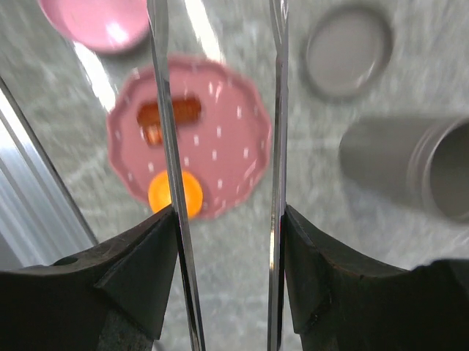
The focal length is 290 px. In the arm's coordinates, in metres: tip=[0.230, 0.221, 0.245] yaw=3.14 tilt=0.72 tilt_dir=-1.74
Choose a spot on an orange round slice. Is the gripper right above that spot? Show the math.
Orange round slice: at (158, 190)
Where the gripper would land: (212, 159)
Error right in the picture ~ -0.064 m
Error up in the picture ~ -0.033 m
Picture right, in the arm's axes = (cos(yaw), sin(yaw)) = (cos(3.14), sin(3.14)) = (-1.000, 0.002)
Picture up, in the arm's axes = (-sin(yaw), cos(yaw)) = (-0.002, -1.000)
Move = error right * picture right + error up * picture up = -0.064 * (-1.000, 0.002) + (-0.033) * (-0.002, -1.000) = (0.064, 0.033) m
Target = tip + move = (0.230, 0.221) + (0.064, 0.033) = (0.294, 0.254) m
Length of the move = sqrt(0.064**2 + 0.033**2) = 0.072 m
Lined up (within 0.02 m)? 0.072 >= 0.02, so no
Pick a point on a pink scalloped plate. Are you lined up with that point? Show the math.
Pink scalloped plate: at (108, 25)
Where the gripper would land: (212, 159)
Error right in the picture ~ -0.112 m
Error up in the picture ~ 0.152 m
Picture right, in the arm's axes = (cos(yaw), sin(yaw)) = (cos(3.14), sin(3.14)) = (-1.000, 0.002)
Picture up, in the arm's axes = (-sin(yaw), cos(yaw)) = (-0.002, -1.000)
Move = error right * picture right + error up * picture up = -0.112 * (-1.000, 0.002) + 0.152 * (-0.002, -1.000) = (0.112, -0.152) m
Target = tip + move = (0.230, 0.221) + (0.112, -0.152) = (0.342, 0.069) m
Length of the move = sqrt(0.112**2 + (-0.152)**2) = 0.189 m
Lined up (within 0.02 m)? 0.189 >= 0.02, so no
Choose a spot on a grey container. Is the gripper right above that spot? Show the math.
Grey container: at (411, 159)
Where the gripper would land: (212, 159)
Error right in the picture ~ 0.178 m
Error up in the picture ~ 0.012 m
Picture right, in the arm's axes = (cos(yaw), sin(yaw)) = (cos(3.14), sin(3.14)) = (-1.000, 0.002)
Picture up, in the arm's axes = (-sin(yaw), cos(yaw)) = (-0.002, -1.000)
Move = error right * picture right + error up * picture up = 0.178 * (-1.000, 0.002) + 0.012 * (-0.002, -1.000) = (-0.178, -0.012) m
Target = tip + move = (0.230, 0.221) + (-0.178, -0.012) = (0.052, 0.209) m
Length of the move = sqrt((-0.178)**2 + (-0.012)**2) = 0.178 m
Lined up (within 0.02 m)? 0.178 >= 0.02, so no
